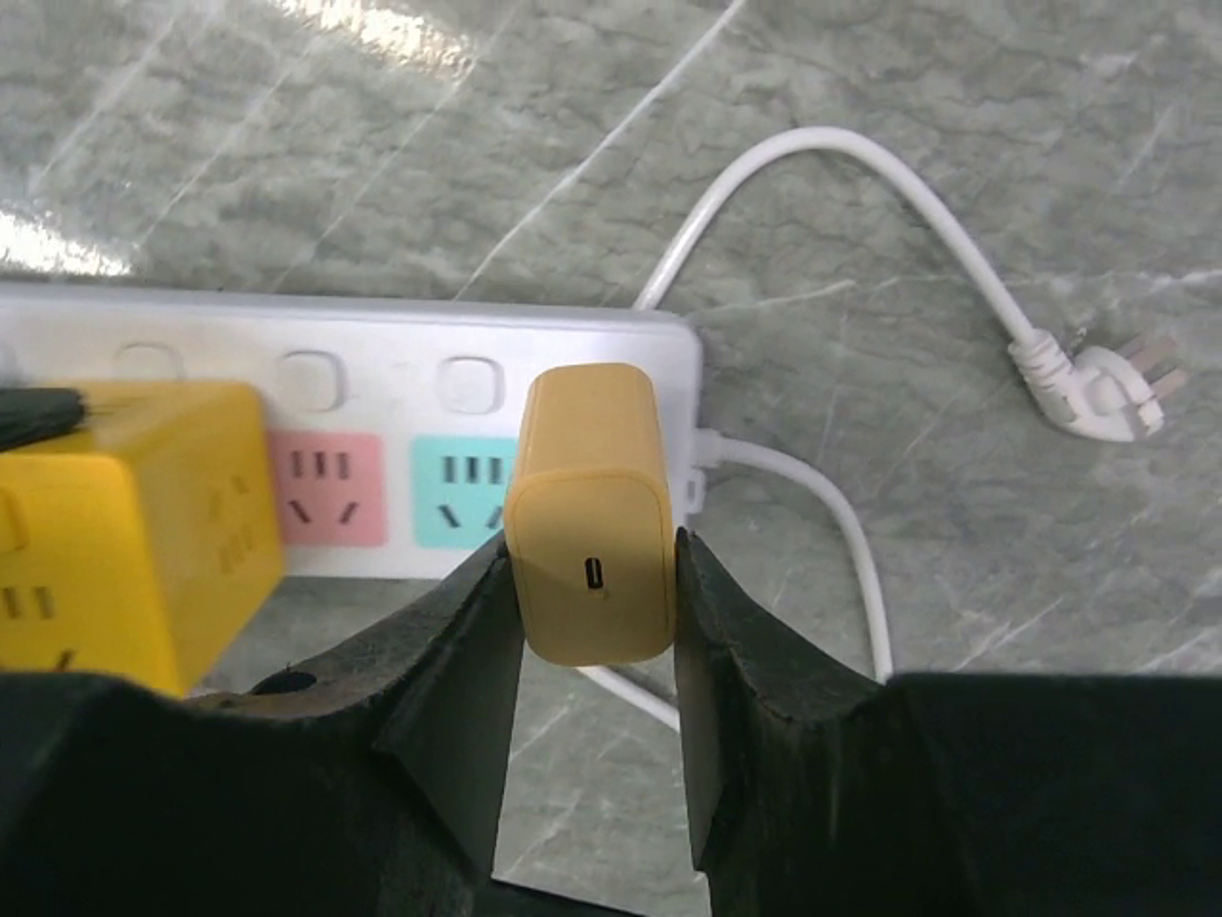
If one sentence says the white power strip is not left of centre and another says the white power strip is not right of centre, which sentence is wrong, the second or the first? -> the first
Suppose the white power strip is rotated so it points at the yellow plug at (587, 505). Does it then point left or right in the camera's view? -> right
The arm nudges the yellow adapter cube at (142, 553) directly toward the yellow plug. In which image direction does the yellow adapter cube at (142, 553) move, right or left? -> right
With 12 o'clock as straight ahead, which is closer to the direction of the yellow adapter cube at (142, 553) for a viewer at the camera looking where it looks: 3 o'clock or 9 o'clock? -> 9 o'clock
Rotating the picture 90 degrees counterclockwise, which would sit farther right, the white power strip or the yellow adapter cube at (142, 553)? -> the yellow adapter cube
